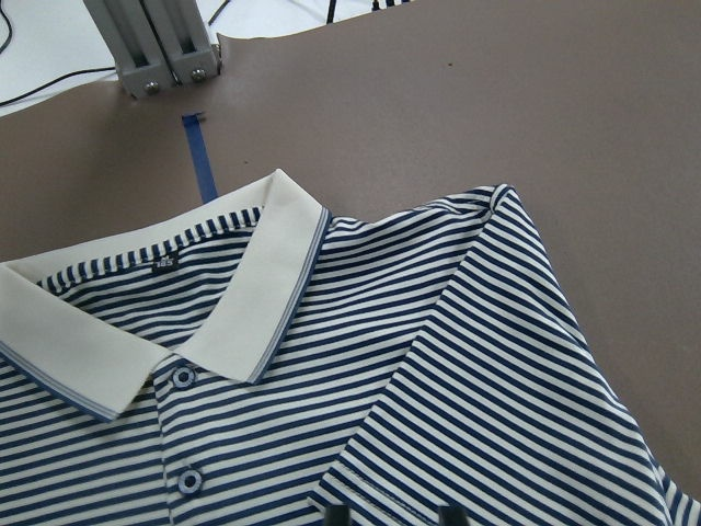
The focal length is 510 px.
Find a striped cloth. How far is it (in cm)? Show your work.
Pixel: (432, 380)
Opposite edges: (349, 218), (350, 506)
Size in pixels = √((350 - 349)² + (506 - 218)²) = 288 px
Real size ≈ 14.6 cm
Distance = focal length × real size / size in pixels = 510 × 14.6 / 288 = 25.9 cm
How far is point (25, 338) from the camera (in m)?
0.262
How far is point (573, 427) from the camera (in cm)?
22.9
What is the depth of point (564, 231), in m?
0.292
